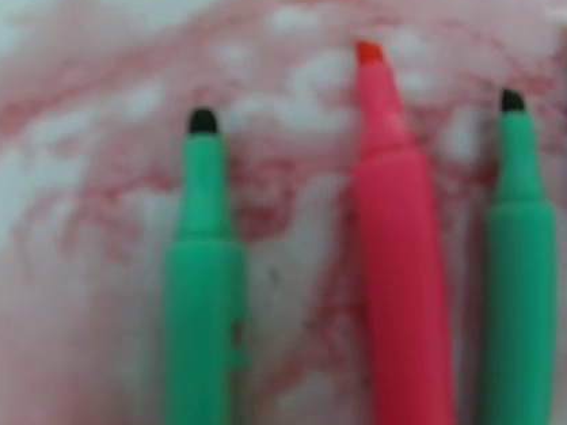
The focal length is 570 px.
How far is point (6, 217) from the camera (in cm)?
11.3
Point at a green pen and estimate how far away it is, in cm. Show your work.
Pixel: (204, 367)
Endpoints: (164, 392), (233, 392)
Span in pixels = 233 - 164 = 69 px
Physical span ~ 1.2 cm
Distance = focal length * physical span / span in pixels = 570 * 1.2 / 69 = 9.9 cm
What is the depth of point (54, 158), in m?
0.114
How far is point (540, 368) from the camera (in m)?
0.090
